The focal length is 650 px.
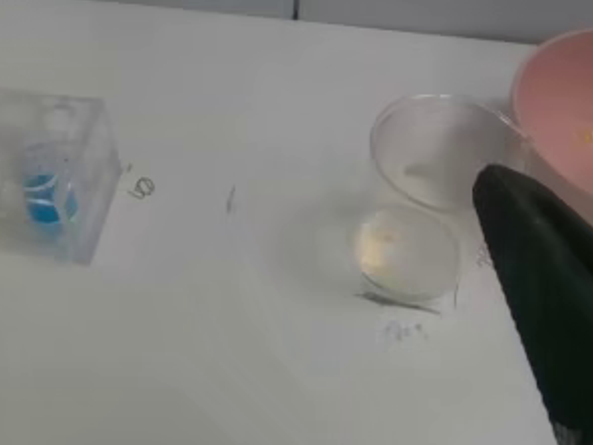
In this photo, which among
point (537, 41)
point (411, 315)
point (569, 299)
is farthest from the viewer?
point (537, 41)

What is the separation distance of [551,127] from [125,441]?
13.70 inches

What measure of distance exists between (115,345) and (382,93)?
277 millimetres

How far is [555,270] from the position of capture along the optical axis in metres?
0.098

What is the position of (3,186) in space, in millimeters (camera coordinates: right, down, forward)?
(-191, -23, 400)

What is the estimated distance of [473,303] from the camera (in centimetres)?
42.5

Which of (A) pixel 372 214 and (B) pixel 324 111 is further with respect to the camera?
(B) pixel 324 111

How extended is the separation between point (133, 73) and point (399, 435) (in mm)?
330

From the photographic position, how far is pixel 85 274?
0.411 meters

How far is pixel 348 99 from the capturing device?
51.0 cm

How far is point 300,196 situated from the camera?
458 millimetres

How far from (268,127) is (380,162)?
0.384 feet

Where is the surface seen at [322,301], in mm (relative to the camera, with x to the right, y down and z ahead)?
(14, 49, 417)

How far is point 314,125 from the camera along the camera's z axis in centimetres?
49.3

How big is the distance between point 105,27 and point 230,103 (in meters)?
0.141

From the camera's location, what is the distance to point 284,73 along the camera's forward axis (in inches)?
20.48

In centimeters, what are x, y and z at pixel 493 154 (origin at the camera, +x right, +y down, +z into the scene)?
(10.8, -3.9, 39.1)

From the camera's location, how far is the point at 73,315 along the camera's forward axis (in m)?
0.397

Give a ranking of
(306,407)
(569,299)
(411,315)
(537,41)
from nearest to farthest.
1. (569,299)
2. (306,407)
3. (411,315)
4. (537,41)

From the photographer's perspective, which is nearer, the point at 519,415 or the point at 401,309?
the point at 519,415

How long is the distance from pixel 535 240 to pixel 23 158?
1.179ft

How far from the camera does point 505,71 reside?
536 mm

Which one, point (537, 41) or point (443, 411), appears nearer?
point (443, 411)
